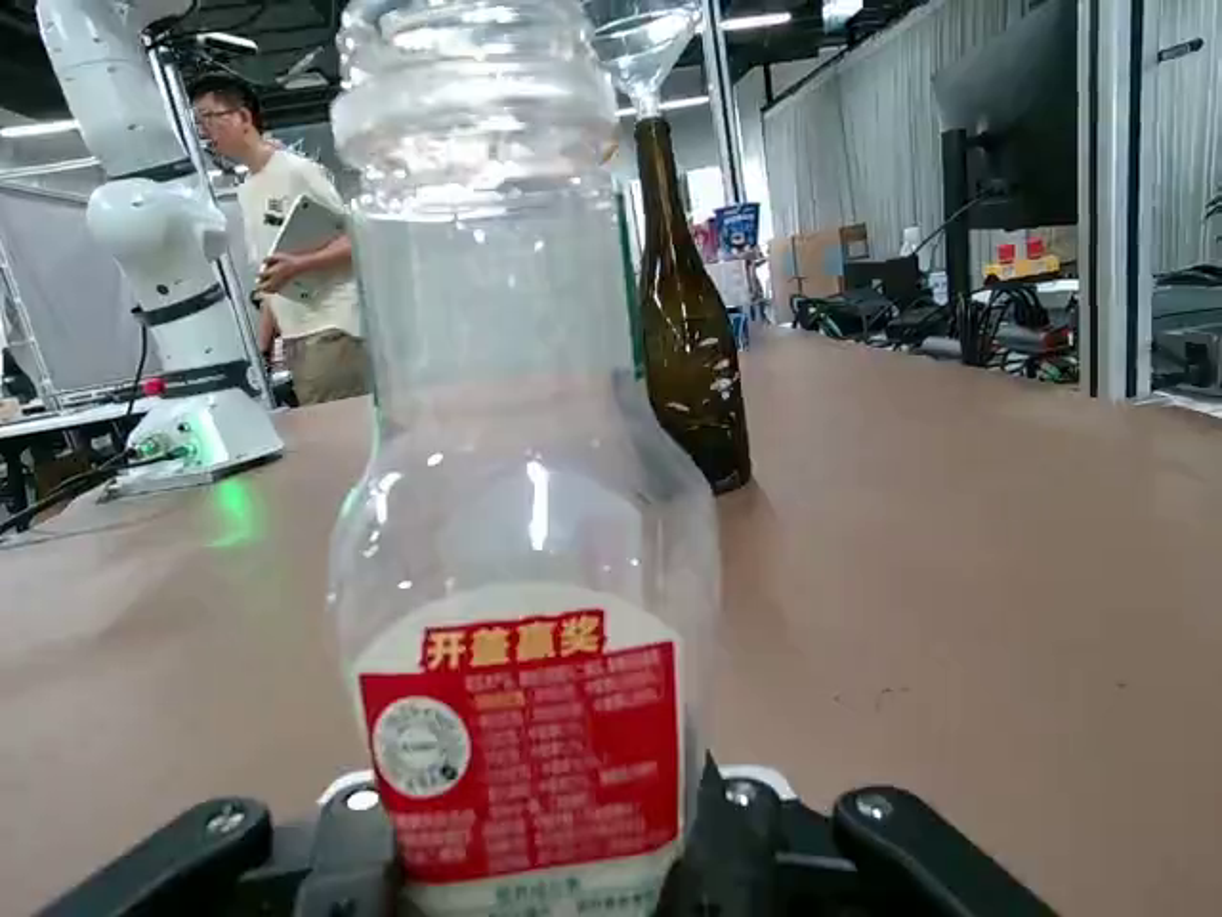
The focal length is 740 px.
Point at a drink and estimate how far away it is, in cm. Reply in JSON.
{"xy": [524, 597], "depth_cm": 9.0}
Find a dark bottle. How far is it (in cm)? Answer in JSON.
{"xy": [694, 383], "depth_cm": 58.4}
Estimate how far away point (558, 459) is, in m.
0.097
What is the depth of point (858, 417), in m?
0.768
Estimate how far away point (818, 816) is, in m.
0.102
